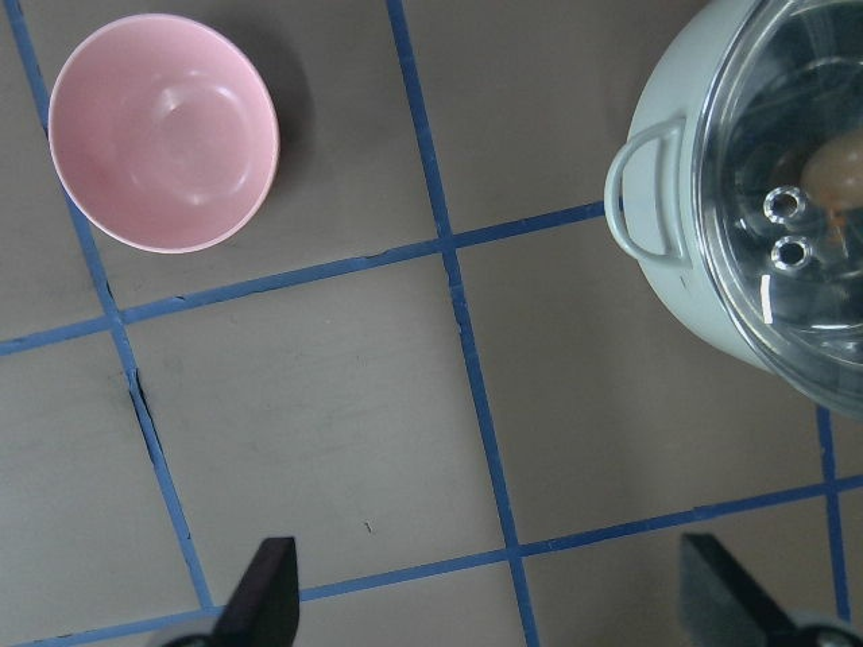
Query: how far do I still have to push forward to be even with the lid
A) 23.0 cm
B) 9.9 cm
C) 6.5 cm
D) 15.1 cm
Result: A)
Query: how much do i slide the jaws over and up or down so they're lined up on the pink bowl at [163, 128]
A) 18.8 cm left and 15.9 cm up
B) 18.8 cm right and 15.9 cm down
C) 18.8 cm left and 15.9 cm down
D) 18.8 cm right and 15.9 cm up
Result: A)
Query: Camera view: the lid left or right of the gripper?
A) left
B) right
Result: B)
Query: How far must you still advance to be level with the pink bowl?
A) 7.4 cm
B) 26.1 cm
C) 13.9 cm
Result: B)
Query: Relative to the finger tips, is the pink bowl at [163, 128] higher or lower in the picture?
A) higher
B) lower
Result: A)
